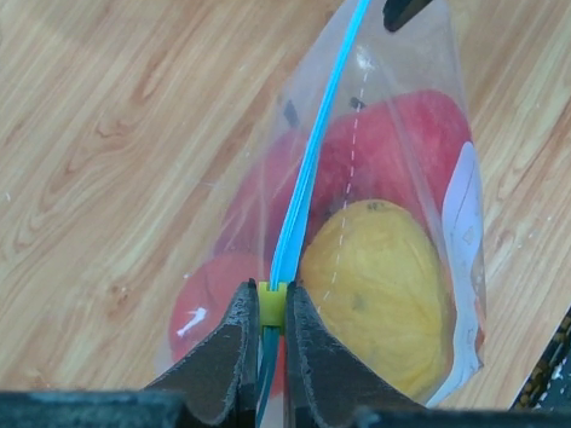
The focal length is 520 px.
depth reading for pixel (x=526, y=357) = 34.1 cm
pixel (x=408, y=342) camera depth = 18.9 cm
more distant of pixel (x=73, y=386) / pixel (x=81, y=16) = pixel (x=81, y=16)
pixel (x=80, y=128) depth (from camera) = 43.8 cm
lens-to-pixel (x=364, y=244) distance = 19.5 cm
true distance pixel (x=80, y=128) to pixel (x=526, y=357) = 38.3 cm
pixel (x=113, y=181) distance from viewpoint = 42.1 cm
